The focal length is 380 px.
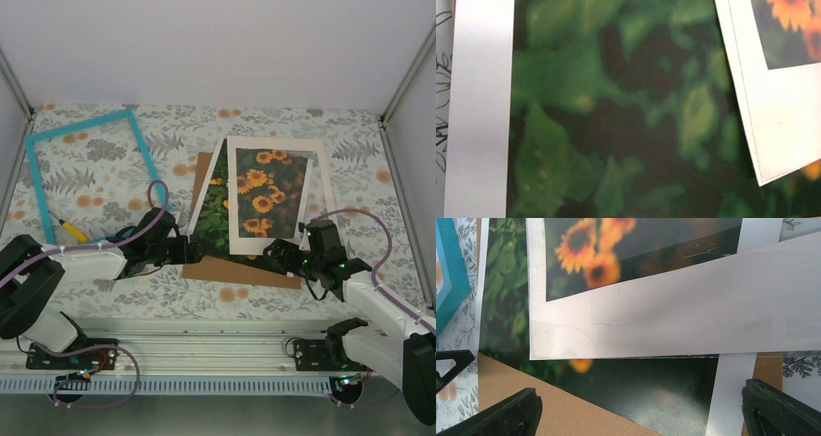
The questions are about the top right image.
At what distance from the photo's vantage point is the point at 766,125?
18.1 cm

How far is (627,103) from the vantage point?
0.444ft

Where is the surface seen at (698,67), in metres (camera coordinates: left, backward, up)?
(-0.029, -0.159, 0.017)

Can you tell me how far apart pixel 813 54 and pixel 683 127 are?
11.3 cm

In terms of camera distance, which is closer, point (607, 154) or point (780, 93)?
point (607, 154)

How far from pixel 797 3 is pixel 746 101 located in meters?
0.08

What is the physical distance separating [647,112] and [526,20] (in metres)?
0.05

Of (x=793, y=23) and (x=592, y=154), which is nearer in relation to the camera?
(x=592, y=154)

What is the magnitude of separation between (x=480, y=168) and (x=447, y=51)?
3.4 cm

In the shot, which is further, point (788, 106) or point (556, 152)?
point (788, 106)

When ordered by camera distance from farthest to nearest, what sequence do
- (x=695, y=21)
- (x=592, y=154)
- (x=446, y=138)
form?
1. (x=695, y=21)
2. (x=592, y=154)
3. (x=446, y=138)

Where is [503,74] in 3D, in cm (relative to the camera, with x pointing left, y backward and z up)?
(3.6, -11.0, 1.0)

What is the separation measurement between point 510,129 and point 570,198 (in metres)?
0.03

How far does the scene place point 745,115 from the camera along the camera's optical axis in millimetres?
173

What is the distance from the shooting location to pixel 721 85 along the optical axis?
167 mm

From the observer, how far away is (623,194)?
0.13 m

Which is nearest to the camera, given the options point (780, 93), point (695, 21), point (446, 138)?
point (446, 138)

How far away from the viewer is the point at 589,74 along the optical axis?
5.03 inches

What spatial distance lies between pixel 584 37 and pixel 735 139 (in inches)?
3.27

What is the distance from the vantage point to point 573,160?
12.0 centimetres

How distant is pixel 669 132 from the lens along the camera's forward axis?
0.477ft

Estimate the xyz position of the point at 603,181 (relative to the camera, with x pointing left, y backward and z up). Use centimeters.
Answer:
(0.9, -12.5, -2.4)

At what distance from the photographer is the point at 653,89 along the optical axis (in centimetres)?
14.4
